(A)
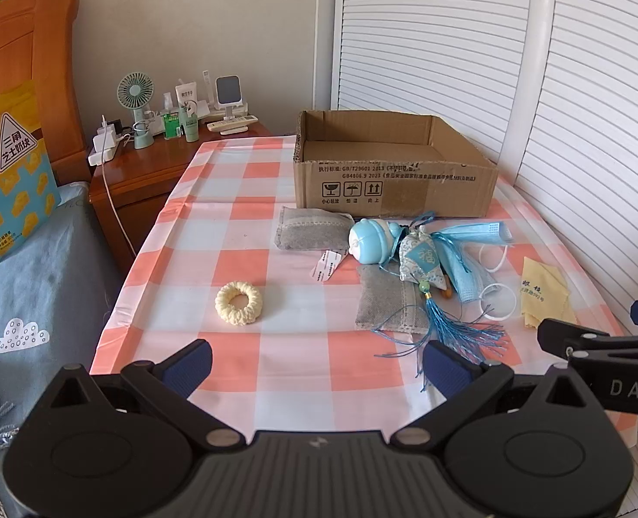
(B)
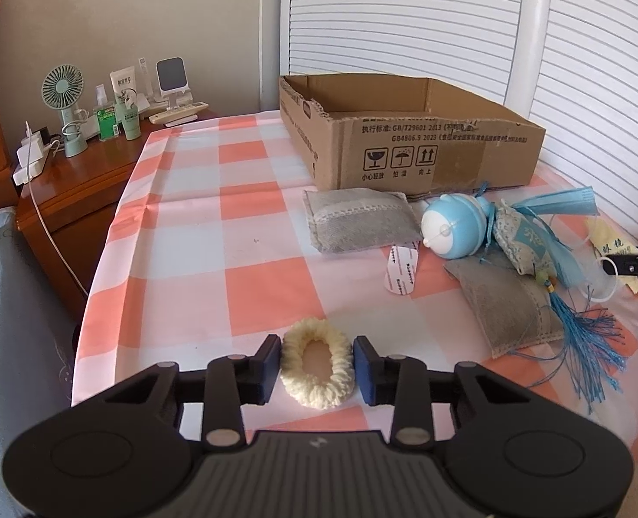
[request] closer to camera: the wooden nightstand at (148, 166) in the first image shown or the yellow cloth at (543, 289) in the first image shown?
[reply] the yellow cloth
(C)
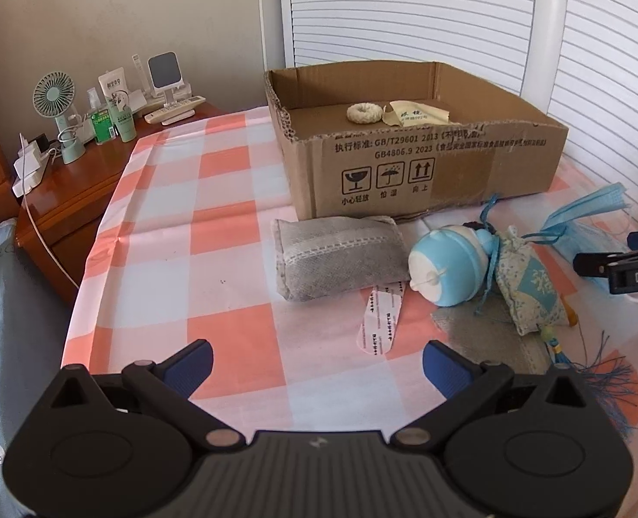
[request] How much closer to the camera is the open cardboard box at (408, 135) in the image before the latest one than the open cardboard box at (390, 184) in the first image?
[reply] 12 centimeters
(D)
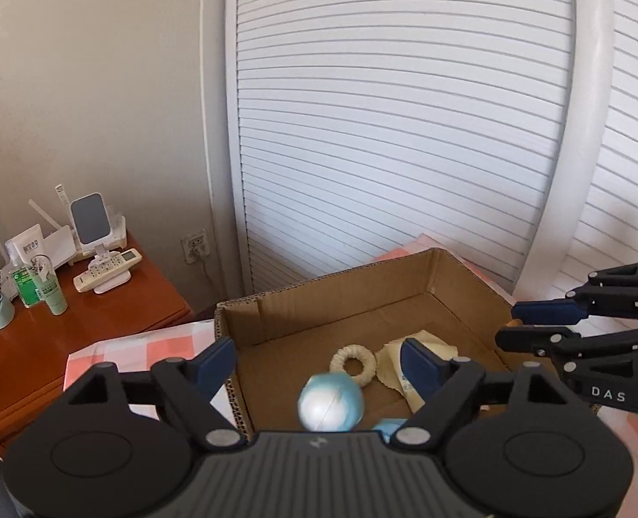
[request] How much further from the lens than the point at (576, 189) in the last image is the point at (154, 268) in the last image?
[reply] about 24 centimeters
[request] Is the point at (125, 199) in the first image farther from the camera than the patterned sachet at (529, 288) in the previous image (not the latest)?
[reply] yep
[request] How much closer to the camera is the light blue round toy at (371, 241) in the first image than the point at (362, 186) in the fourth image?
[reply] 27 centimeters
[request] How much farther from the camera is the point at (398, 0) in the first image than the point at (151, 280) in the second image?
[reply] 44 centimeters
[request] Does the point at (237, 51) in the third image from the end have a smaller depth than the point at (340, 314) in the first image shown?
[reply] nope
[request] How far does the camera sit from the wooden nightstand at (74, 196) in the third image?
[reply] about 42 centimeters
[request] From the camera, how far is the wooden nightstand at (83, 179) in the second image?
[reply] about 44 centimeters
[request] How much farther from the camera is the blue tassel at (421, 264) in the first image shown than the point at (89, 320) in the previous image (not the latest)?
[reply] 10 centimeters
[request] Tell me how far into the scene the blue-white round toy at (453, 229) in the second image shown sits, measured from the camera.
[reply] about 20 centimeters
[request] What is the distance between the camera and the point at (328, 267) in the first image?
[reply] about 33 centimeters
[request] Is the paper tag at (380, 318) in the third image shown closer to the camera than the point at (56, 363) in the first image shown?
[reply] yep
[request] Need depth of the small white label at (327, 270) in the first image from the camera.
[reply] about 32 centimeters
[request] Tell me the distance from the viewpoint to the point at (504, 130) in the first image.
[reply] about 54 centimeters
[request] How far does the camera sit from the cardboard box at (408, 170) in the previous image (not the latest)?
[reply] about 21 centimeters
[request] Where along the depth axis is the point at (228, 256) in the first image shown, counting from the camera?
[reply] about 34 centimeters
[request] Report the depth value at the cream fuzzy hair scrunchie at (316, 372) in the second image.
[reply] about 14 centimeters
